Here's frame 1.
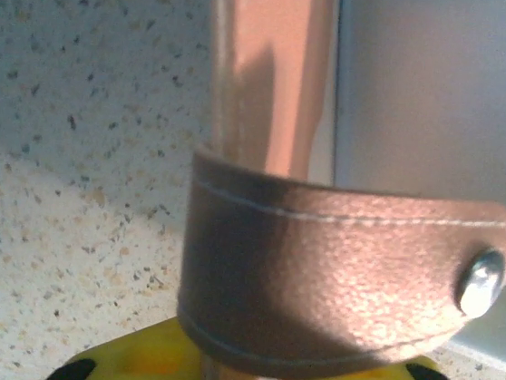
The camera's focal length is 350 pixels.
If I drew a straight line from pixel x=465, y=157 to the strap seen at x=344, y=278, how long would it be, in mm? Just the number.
101
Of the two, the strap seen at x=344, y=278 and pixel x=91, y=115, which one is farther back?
pixel x=91, y=115
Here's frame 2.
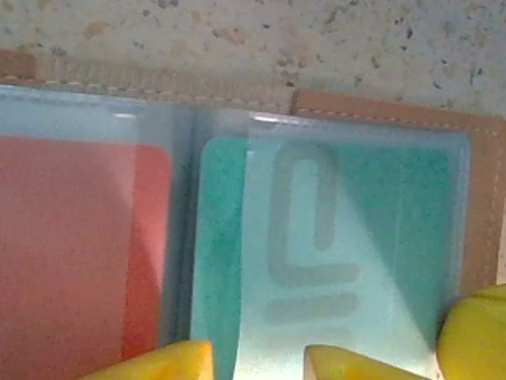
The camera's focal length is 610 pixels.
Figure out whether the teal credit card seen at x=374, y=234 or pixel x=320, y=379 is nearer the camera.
pixel x=320, y=379
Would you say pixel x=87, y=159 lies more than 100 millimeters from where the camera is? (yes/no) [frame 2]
No
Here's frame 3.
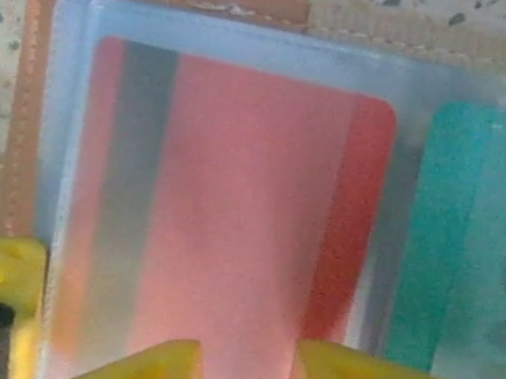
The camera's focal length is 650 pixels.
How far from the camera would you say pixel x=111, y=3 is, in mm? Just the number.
108
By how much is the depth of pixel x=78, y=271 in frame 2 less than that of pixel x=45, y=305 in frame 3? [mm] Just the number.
35
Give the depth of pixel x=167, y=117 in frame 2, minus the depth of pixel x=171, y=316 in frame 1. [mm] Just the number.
-27
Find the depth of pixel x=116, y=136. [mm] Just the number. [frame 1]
111
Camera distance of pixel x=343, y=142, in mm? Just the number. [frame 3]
94
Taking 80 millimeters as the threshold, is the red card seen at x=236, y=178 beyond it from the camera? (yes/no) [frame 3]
Yes
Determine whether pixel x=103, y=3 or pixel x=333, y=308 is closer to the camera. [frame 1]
pixel x=333, y=308
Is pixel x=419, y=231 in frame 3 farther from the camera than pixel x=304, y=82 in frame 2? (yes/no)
No
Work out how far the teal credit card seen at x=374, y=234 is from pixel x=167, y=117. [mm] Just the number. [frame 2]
45
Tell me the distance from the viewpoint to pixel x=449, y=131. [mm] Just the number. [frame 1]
121
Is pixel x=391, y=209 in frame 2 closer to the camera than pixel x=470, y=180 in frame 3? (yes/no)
No
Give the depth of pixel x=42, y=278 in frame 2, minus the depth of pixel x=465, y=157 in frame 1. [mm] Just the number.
-38
